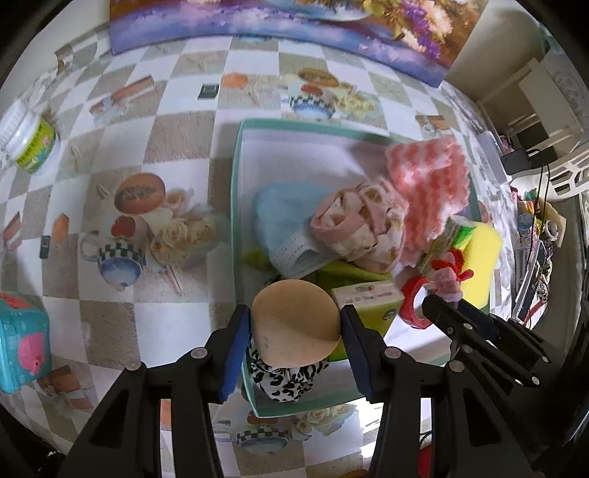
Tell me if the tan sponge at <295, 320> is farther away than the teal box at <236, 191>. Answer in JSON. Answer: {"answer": false}
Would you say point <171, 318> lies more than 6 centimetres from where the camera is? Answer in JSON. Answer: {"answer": true}
